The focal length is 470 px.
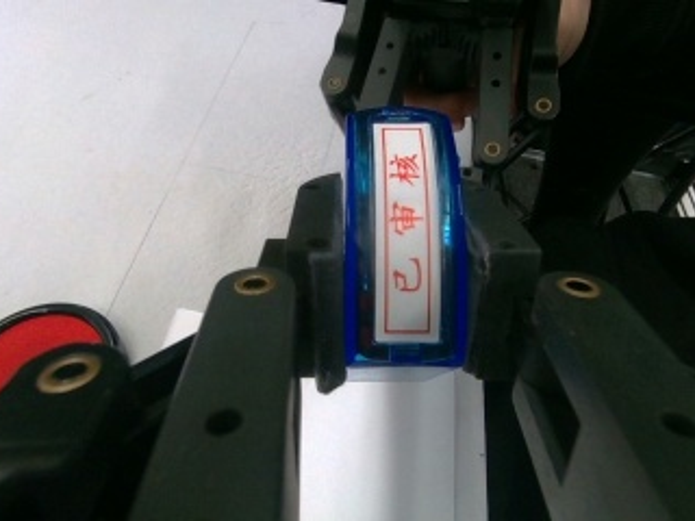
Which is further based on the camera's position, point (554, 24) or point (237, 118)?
point (237, 118)

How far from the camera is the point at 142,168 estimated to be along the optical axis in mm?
306

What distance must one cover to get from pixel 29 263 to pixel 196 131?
13.5 cm

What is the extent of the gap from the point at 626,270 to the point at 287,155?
0.797 ft

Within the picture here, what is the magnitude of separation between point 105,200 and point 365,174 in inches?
9.53

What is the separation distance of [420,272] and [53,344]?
20.0 cm

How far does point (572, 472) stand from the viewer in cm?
6.2

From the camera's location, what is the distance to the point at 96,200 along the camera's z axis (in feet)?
0.939

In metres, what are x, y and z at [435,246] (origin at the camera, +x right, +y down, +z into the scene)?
(0.018, -0.003, 0.094)

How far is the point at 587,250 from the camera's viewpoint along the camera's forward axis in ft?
1.068

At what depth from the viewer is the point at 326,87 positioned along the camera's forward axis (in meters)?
0.170

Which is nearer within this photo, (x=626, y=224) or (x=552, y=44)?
(x=552, y=44)

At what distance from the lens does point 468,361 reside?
92 mm

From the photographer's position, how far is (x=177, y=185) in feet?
0.985

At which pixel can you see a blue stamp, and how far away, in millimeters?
[402, 246], 94 millimeters

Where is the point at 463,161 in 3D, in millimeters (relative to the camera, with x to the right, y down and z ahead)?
(86, -73, 345)

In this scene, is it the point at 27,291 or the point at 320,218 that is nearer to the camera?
the point at 320,218

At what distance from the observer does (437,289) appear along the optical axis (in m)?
0.094
